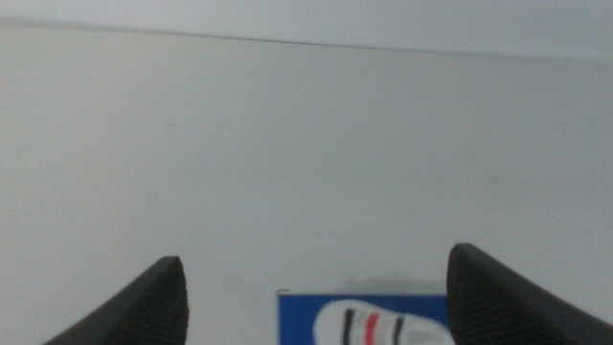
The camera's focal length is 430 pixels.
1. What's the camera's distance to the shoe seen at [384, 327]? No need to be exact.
approximately 40 cm
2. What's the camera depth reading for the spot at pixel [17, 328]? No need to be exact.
approximately 40 cm
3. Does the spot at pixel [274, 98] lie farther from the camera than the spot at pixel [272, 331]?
yes
